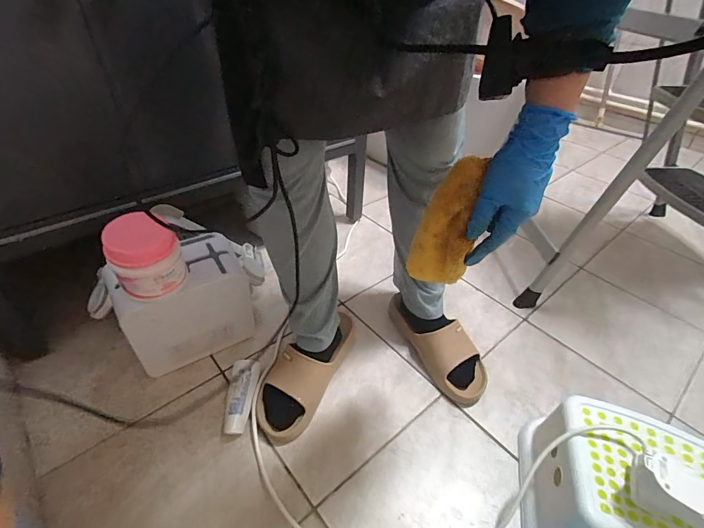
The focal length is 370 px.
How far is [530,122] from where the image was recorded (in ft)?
1.171

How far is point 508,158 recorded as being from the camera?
1.225 ft

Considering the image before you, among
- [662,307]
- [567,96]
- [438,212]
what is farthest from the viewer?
[662,307]

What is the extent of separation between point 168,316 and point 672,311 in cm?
117.5

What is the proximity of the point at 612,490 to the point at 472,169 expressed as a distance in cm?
44.0

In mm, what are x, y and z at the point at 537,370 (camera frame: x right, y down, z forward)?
(378, 217, 762)

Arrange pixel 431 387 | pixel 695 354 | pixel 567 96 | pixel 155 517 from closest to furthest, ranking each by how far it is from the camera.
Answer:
1. pixel 567 96
2. pixel 155 517
3. pixel 431 387
4. pixel 695 354

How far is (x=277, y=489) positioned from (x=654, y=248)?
1259 mm

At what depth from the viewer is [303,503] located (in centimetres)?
55.3

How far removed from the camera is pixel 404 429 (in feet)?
2.100

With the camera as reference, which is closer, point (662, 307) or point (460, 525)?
point (460, 525)

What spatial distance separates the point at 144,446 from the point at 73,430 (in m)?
0.126

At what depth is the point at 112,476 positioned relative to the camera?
57.0 cm

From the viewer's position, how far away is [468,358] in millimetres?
714

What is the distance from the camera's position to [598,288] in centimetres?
101.7

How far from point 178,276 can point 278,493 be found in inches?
14.35

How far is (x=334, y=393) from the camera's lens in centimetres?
70.6

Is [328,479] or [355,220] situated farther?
[355,220]

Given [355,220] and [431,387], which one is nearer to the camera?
[431,387]

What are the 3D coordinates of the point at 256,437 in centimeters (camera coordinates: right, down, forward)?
(-15.9, 28.8, 61.7)

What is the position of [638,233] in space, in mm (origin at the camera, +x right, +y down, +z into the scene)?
(930, -98, 1210)

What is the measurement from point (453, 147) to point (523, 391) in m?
0.488

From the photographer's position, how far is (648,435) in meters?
0.523
